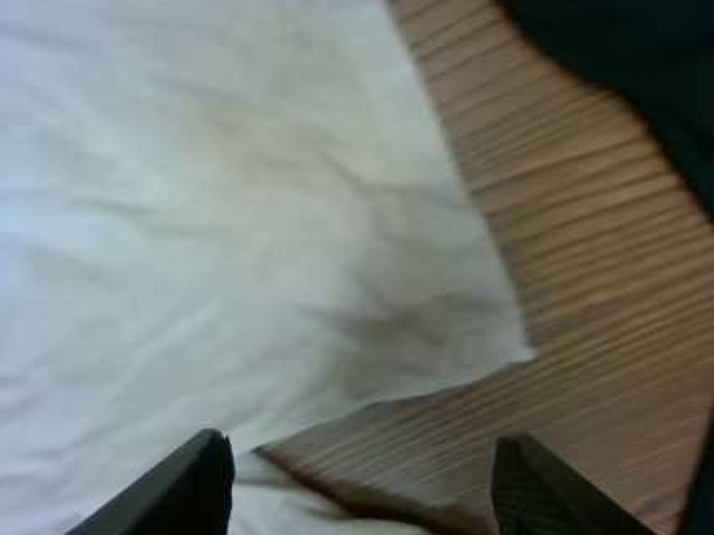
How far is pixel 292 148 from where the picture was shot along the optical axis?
244 millimetres

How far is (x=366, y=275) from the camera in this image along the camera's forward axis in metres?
0.245

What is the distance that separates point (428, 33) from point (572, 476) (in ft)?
0.697

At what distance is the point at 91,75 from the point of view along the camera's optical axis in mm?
247

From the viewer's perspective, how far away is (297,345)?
24.8 centimetres

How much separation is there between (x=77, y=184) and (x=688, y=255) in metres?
0.281

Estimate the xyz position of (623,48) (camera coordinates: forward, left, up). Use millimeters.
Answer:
(230, -116, 95)

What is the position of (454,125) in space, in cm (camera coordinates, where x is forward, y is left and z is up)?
(24.1, -4.4, 6.4)

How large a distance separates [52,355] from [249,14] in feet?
0.601

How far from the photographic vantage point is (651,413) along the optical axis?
0.796 feet

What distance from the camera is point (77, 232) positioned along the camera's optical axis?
0.250 m

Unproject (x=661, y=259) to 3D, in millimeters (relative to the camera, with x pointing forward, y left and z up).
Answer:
(239, -137, 4)

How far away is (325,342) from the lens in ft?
0.812

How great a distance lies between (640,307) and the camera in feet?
0.790

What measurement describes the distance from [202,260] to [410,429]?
123mm

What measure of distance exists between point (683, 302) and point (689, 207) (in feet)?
0.140

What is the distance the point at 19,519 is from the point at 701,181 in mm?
352

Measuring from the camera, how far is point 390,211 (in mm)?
244
